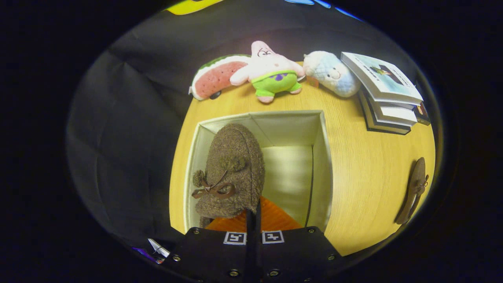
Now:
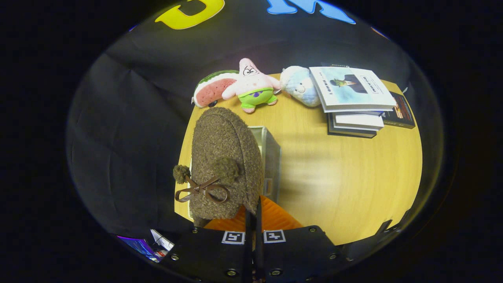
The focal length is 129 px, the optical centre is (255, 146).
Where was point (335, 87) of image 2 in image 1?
[378, 74]
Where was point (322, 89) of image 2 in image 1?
[368, 74]
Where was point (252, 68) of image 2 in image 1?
[269, 51]
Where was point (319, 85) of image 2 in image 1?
[362, 69]
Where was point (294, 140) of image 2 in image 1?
[329, 136]
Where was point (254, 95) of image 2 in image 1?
[275, 78]
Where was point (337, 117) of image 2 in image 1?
[382, 108]
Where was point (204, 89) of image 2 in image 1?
[206, 74]
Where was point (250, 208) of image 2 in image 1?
on the gripper
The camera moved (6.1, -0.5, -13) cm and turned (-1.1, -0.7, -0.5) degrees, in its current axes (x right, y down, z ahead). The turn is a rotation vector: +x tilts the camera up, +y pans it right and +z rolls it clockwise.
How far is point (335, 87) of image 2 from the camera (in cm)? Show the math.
In image 1: (378, 74)
Lens distortion: too large to triangulate
Depth ≈ 25.0 cm
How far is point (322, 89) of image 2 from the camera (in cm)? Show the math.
In image 1: (368, 74)
Lens distortion: too large to triangulate
Depth ≈ 26.1 cm
